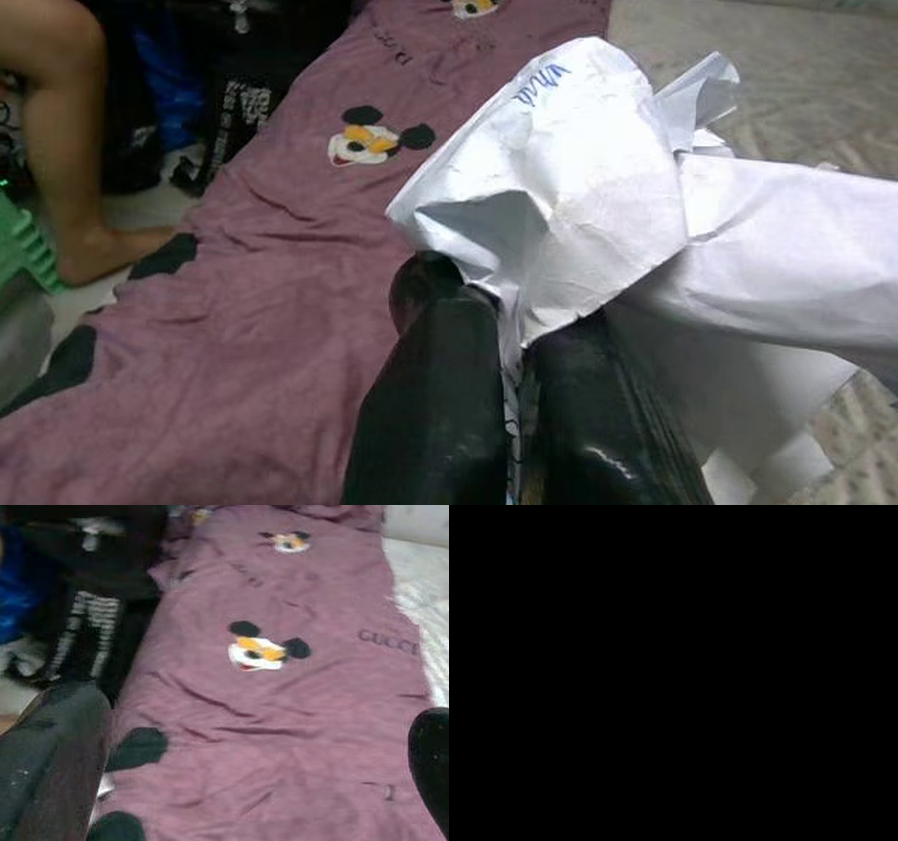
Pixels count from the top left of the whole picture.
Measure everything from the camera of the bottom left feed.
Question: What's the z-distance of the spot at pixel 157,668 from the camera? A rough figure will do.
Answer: Estimated at 69 centimeters.

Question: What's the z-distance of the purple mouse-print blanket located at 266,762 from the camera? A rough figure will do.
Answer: Estimated at 54 centimeters.

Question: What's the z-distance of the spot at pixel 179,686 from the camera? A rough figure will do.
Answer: Estimated at 66 centimeters.

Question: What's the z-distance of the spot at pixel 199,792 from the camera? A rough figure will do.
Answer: Estimated at 50 centimeters.

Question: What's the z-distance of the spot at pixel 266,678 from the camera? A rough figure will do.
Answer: Estimated at 69 centimeters.

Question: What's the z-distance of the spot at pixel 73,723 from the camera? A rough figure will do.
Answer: Estimated at 8 centimeters.

